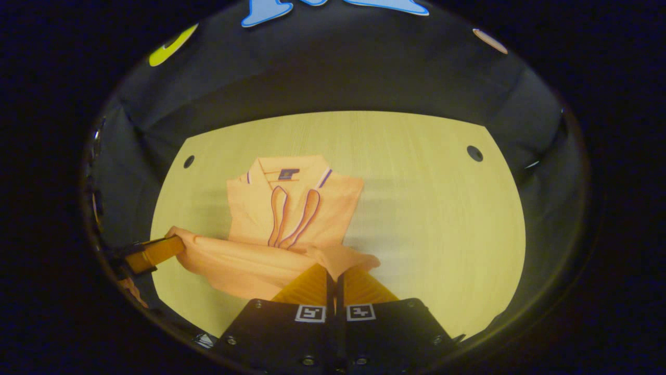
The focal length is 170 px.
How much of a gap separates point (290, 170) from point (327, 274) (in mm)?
272

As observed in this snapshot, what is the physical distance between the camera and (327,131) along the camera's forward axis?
1.301ft

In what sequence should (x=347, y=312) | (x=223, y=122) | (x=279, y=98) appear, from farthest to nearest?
(x=223, y=122) > (x=279, y=98) > (x=347, y=312)

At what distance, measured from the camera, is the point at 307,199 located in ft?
0.904

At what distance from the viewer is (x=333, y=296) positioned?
8.8 cm

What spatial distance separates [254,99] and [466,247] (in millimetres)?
648

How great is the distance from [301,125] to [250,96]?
18.7cm

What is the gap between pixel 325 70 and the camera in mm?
288

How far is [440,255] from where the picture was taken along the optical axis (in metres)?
0.227

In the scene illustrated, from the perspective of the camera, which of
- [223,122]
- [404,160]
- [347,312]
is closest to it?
[347,312]

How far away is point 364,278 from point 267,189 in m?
0.274

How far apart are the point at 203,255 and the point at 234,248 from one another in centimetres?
9.3

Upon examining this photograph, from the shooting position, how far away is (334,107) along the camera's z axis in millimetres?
415

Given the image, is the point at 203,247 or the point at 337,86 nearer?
the point at 203,247

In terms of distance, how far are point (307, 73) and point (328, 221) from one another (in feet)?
1.235

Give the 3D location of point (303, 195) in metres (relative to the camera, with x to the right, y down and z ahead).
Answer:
(-0.053, 0.007, 0.285)

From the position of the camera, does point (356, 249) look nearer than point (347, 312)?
No

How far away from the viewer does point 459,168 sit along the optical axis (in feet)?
0.992

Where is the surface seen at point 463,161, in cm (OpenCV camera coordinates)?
(31.5, -8.4, 30.9)

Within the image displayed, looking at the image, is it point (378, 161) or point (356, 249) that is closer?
point (356, 249)

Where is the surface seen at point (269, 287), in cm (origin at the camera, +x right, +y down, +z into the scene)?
(-10.1, 17.1, 20.7)

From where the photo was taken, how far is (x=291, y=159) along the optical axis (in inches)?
14.08

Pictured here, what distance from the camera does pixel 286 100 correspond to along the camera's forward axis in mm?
389
